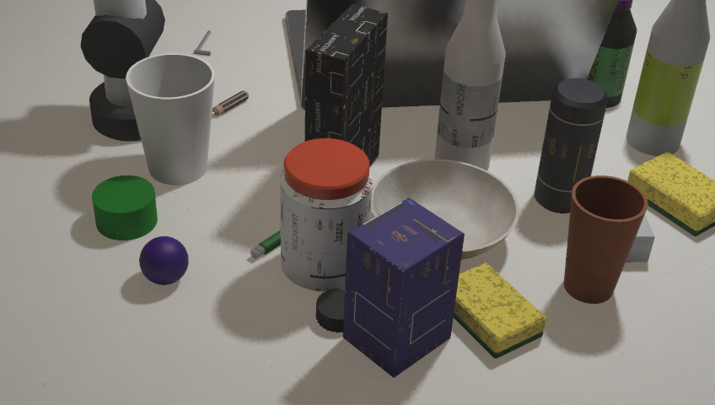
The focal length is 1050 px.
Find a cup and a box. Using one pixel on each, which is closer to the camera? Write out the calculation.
Cup: pixel (600, 236), depth ≈ 90.9 cm
Box: pixel (401, 285), depth ≈ 82.0 cm
Comparison: 82.0 < 90.9
Closer to the camera: box
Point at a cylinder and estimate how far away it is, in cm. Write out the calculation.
Pixel: (125, 207)
Edge pixels: (94, 211), (155, 204)
Size in pixels = √((155 − 94)² + (211 − 204)²) = 61 px
True size ≈ 5.8 cm
Depth = focal length × true size / size in pixels = 1050 × 5.8 / 61 = 99.8 cm
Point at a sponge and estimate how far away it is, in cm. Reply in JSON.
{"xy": [677, 191], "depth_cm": 106.4}
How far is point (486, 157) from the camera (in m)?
1.107
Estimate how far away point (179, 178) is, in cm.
107.8
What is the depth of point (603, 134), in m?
1.190
